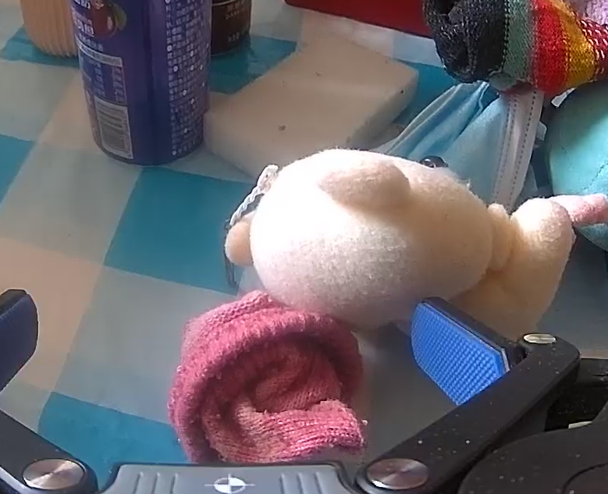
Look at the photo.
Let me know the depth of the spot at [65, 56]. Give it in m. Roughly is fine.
0.29 m
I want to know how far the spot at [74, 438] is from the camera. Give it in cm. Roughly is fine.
18 cm
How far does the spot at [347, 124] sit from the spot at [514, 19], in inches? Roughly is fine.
4 in
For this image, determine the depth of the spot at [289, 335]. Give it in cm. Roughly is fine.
17 cm
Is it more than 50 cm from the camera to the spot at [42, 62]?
no
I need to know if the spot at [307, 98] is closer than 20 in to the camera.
yes
